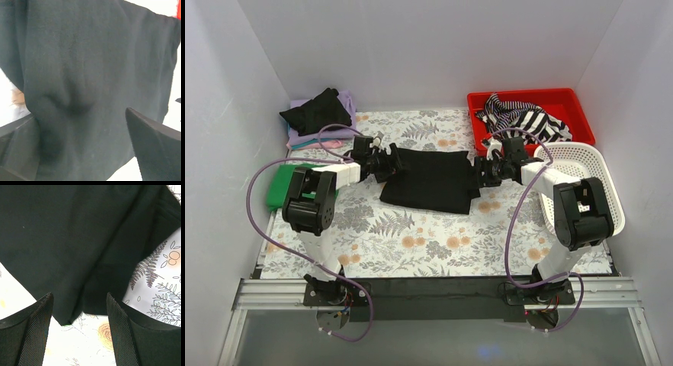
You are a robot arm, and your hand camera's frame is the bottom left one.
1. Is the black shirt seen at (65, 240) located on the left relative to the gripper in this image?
Yep.
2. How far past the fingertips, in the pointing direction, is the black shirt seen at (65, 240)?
3.2 in.
